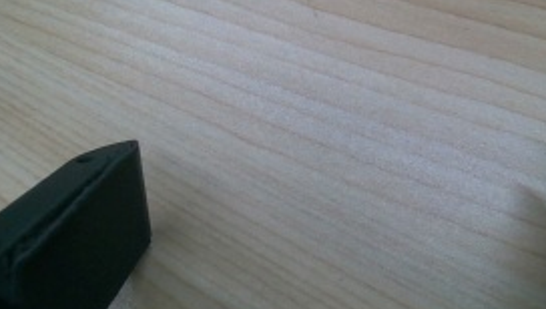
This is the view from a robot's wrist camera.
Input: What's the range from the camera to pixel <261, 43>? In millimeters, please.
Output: 146 millimeters
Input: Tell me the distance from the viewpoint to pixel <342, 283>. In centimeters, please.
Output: 11.9 centimeters
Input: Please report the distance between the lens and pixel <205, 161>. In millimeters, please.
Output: 135 millimeters
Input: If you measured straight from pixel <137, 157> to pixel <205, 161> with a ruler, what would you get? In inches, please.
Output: 1.8 inches
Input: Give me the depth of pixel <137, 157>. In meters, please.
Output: 0.090 meters
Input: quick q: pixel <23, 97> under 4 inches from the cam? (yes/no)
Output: no
